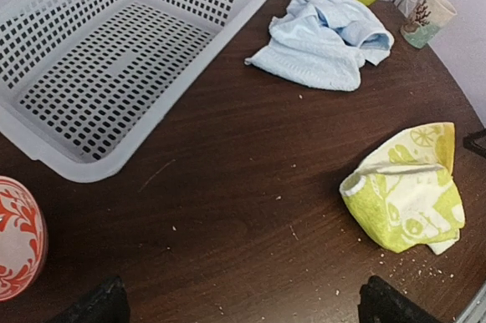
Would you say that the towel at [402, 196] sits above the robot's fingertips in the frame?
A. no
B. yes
B

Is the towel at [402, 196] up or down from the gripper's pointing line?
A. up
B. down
B

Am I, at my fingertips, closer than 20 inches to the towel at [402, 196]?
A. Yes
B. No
A

